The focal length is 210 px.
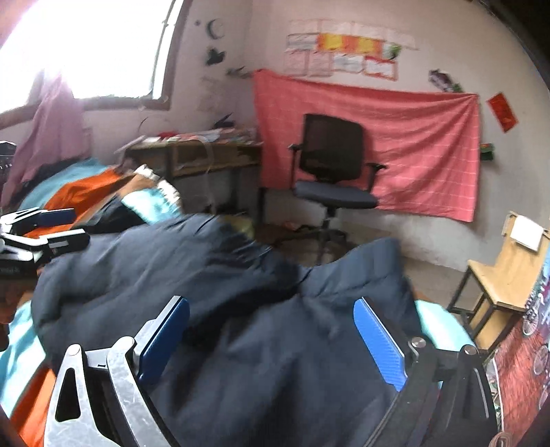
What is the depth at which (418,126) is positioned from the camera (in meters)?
1.154

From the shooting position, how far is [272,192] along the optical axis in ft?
6.070

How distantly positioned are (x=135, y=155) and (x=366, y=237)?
1727 millimetres

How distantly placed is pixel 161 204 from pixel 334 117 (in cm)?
130.8

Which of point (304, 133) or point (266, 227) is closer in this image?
point (304, 133)

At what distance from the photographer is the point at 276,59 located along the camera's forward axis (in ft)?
4.461

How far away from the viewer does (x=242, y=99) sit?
1.547m

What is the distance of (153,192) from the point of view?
58.8cm

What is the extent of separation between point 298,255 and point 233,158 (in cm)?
77.5

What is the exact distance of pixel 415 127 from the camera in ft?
3.840

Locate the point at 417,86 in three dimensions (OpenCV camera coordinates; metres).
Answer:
(1.147, -1.197, 1.054)

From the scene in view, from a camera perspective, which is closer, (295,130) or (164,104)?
(164,104)

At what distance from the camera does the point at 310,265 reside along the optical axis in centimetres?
135.3

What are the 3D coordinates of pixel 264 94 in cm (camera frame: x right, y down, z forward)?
(-6.3, -116.4, 143.4)

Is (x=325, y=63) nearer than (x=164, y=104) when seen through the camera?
No

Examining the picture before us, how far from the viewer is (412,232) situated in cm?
148.3

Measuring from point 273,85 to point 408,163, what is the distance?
4.007ft

